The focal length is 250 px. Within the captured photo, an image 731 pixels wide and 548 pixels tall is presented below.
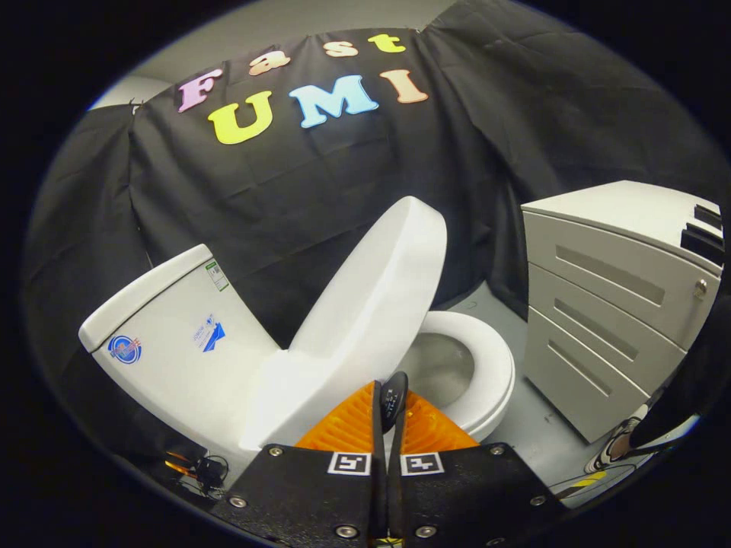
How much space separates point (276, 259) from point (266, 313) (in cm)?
28.1

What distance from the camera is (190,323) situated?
30.2 cm

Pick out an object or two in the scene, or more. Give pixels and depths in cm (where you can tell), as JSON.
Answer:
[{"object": "tank", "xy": [170, 334]}, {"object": "seat", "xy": [488, 373], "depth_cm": 26.6}, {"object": "toilet lid", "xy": [373, 296]}, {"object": "drawer cabinet", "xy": [605, 304], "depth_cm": 20.5}]

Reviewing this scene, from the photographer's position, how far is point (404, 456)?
0.207 ft

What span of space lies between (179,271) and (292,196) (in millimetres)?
719

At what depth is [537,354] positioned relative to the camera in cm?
43.9

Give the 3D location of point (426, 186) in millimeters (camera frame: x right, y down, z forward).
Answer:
(249, -435, 985)

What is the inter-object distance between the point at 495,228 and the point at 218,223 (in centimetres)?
121.7

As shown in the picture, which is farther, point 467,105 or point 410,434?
point 467,105

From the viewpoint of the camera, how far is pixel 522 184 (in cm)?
78.3

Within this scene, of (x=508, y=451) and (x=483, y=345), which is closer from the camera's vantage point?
(x=508, y=451)

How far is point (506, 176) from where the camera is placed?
0.840 metres

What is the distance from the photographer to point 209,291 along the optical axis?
370 mm

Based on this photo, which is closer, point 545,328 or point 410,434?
point 410,434

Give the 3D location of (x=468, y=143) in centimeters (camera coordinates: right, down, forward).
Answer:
(44.3, -68.7, 91.3)

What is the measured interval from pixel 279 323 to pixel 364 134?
1014 millimetres

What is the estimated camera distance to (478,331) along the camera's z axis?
1.133ft

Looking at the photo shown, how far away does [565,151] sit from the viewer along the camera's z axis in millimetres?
561
